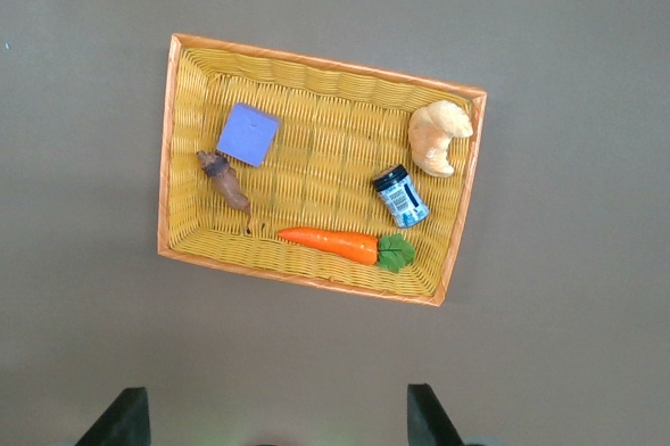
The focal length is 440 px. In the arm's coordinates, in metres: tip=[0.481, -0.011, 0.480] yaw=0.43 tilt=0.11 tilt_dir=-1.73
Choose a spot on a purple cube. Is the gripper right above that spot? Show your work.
Purple cube: at (249, 132)
Where the gripper would land: (318, 204)
Gap right in the image ≈ -0.083 m
Gap up in the image ≈ 0.099 m
Image right, in the arm's axes = (cos(yaw), sin(yaw)) = (cos(0.43), sin(0.43)) = (0.909, 0.417)
Image up, in the arm's axes = (-sin(yaw), cos(yaw)) = (-0.417, 0.909)
Move = gap right * image right + gap up * image up = -0.083 * (0.909, 0.417) + 0.099 * (-0.417, 0.909) = (-0.117, 0.055) m
New position = tip + move = (0.481, -0.011) + (-0.117, 0.055) = (0.364, 0.044) m
Length of the move = sqrt((-0.117)^2 + 0.055^2) = 0.129 m
Lined up (within 0.02 m)? 0.129 >= 0.02, so no
